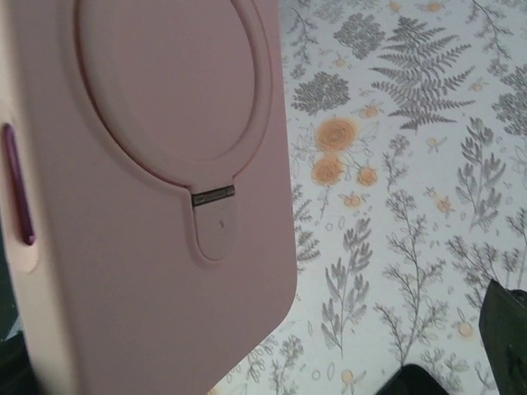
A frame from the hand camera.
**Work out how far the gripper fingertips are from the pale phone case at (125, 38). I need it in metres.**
0.072 metres

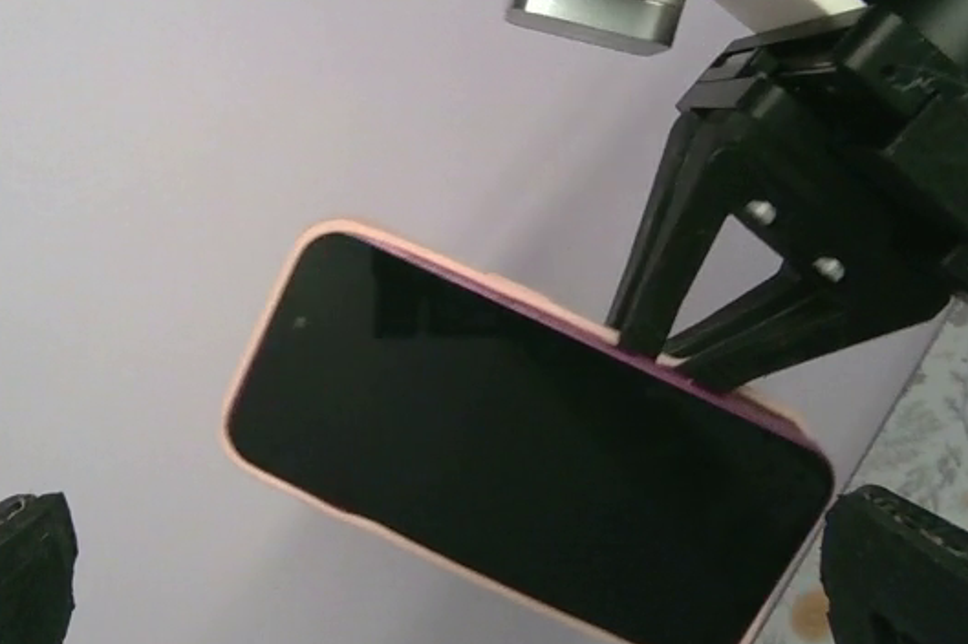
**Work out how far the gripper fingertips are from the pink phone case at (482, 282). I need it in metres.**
0.109 metres

